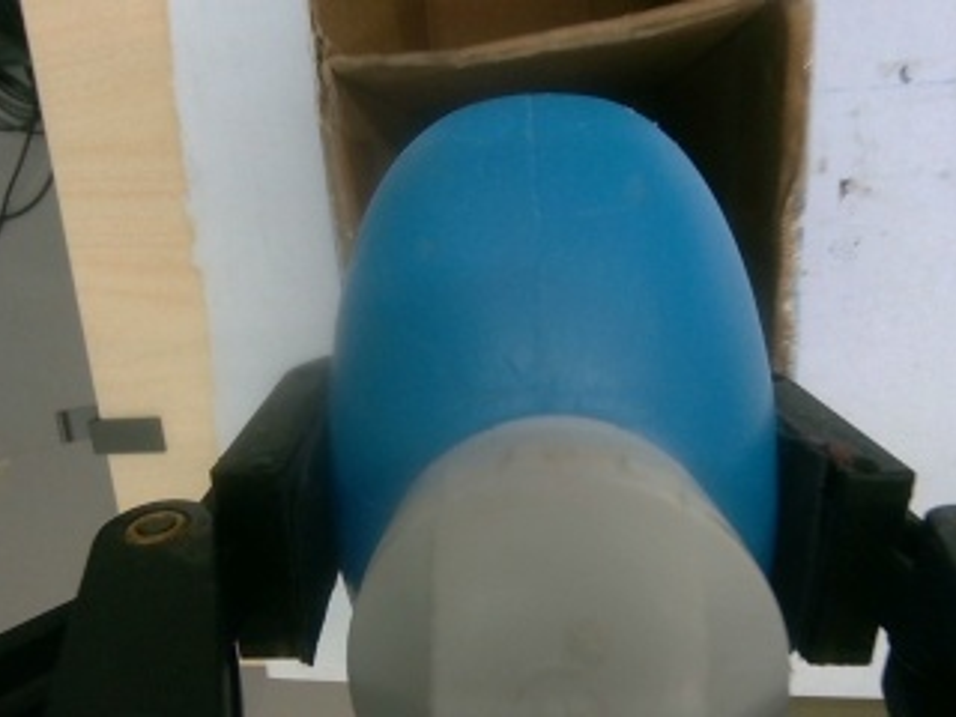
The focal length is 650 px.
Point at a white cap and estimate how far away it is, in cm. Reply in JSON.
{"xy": [566, 596], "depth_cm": 5.2}
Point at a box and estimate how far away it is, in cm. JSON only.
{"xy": [392, 73], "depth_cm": 14.2}
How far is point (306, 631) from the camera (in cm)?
7.5
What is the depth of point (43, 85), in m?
0.342
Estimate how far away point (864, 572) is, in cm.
7.2
